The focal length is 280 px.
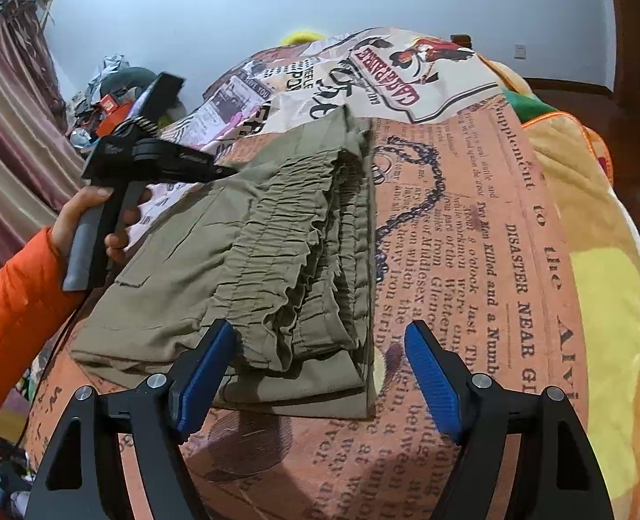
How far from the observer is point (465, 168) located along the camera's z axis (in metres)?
0.23

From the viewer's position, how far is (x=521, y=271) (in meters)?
0.15

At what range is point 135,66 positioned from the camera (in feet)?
3.90

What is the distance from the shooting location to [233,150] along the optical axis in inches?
15.89

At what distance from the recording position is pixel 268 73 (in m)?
0.58

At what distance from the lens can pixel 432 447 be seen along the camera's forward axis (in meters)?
0.09

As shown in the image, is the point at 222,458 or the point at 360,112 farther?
the point at 360,112

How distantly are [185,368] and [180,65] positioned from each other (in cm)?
189.0

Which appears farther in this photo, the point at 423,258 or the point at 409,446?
the point at 423,258

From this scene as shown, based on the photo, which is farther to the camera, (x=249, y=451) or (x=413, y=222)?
(x=413, y=222)

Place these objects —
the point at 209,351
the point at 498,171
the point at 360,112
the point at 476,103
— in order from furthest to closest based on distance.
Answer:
the point at 360,112, the point at 476,103, the point at 498,171, the point at 209,351

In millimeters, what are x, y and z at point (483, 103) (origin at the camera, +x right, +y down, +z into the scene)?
(208, -199, 267)

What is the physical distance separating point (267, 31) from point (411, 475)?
171.4 centimetres

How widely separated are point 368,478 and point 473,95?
1.331 ft

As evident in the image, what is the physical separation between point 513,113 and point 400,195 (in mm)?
203

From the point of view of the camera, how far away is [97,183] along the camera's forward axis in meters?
0.17

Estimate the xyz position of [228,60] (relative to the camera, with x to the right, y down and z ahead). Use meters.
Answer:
(-0.537, -1.165, 1.254)

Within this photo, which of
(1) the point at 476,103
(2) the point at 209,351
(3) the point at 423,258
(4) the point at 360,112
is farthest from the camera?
(4) the point at 360,112

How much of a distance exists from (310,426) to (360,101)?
396mm

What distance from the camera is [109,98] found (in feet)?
3.50

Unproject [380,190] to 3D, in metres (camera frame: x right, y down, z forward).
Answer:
(0.051, -0.058, 0.223)

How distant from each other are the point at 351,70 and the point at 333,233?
481 mm

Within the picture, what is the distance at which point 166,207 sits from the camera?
1.052 ft
